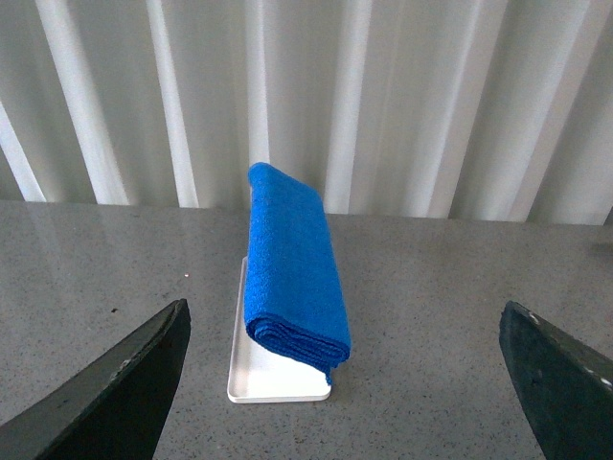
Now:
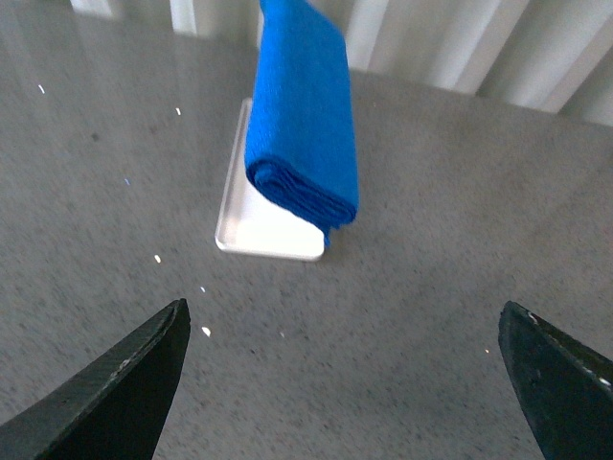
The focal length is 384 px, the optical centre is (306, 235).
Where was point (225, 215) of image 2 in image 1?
[235, 367]
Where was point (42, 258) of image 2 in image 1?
hidden
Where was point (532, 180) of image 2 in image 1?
[518, 286]
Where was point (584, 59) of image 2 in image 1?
[530, 177]
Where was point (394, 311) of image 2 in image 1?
[410, 443]
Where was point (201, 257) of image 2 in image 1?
[215, 413]
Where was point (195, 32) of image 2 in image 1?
[198, 205]
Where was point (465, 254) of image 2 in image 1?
[471, 370]
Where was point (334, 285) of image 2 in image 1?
[347, 423]
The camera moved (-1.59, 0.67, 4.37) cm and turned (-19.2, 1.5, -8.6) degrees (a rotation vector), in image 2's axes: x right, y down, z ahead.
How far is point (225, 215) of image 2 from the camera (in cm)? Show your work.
Match in image 1: (235, 367)
Lens distortion: small
Without the rotation = (235, 367) rotated by (19.2, -1.5, 8.6) degrees = (220, 222)
Disparity in y = 222 - 215 = 7 px, too small to triangulate
Depth: about 39.8 cm
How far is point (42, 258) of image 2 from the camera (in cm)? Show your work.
Match in image 1: hidden, so can't triangulate
Depth: about 33.8 cm
